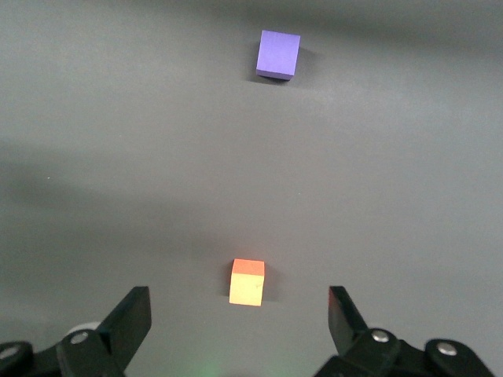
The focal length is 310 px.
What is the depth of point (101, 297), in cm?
63.8
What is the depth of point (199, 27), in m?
0.526
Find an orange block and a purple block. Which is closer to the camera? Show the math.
Orange block: pixel (247, 283), depth ~ 55.7 cm
Purple block: pixel (278, 54), depth ~ 47.7 cm
Depths: 47.7 < 55.7
Closer: purple block
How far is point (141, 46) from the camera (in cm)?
53.5
